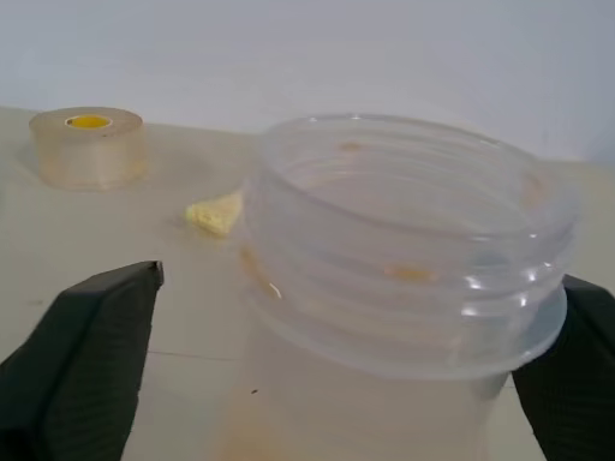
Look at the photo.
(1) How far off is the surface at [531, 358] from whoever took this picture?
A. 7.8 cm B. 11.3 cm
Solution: A
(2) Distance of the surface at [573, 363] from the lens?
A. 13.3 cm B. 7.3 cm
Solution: B
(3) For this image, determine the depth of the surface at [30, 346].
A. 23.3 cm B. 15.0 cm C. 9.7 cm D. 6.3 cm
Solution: D
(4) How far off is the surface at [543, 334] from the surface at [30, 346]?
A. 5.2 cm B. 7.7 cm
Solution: B
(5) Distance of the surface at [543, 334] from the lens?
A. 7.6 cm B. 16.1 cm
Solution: A
